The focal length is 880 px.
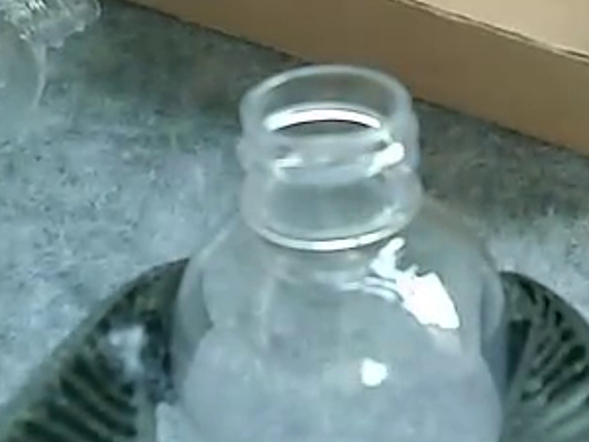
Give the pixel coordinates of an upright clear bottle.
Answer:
(332, 299)

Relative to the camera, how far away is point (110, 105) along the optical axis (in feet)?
0.685

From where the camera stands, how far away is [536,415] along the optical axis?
3.82 inches

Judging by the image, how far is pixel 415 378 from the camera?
4.26 inches

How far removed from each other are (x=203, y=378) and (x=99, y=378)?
1.3cm

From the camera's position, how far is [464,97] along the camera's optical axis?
0.643 feet

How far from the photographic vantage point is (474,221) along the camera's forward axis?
7.69 inches

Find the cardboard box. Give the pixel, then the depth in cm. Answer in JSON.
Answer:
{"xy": [411, 26], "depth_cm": 17.9}

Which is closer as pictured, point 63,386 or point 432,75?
point 63,386

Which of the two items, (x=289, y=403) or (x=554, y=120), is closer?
(x=289, y=403)

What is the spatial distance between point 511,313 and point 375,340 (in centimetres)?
1.9

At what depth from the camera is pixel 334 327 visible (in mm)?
108

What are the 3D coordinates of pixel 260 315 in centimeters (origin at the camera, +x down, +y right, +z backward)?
(1.1, -0.4, -11.0)

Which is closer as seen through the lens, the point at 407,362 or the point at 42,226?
the point at 407,362

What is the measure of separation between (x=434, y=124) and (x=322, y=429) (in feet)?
0.360

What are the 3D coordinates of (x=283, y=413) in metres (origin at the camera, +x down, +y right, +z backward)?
(0.023, -0.001, -0.110)

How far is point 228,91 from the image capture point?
20.9 cm

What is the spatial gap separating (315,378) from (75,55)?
0.435 feet

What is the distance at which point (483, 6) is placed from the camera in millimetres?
216
